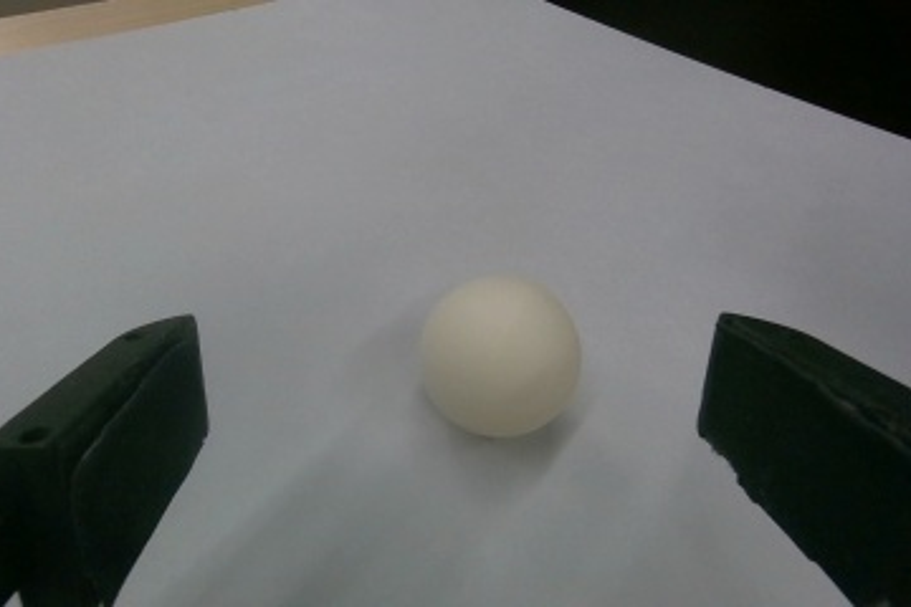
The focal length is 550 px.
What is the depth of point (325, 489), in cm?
13.3
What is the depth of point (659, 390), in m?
0.164
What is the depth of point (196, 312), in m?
0.165
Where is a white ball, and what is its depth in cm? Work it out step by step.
Position in the image: (502, 355)
Edges: (499, 276), (499, 436)
Apparent size = 436 - 276 = 160 px
Real size: about 3.8 cm
Depth = focal length * real size / apparent size = 550 * 3.8 / 160 = 13.1 cm
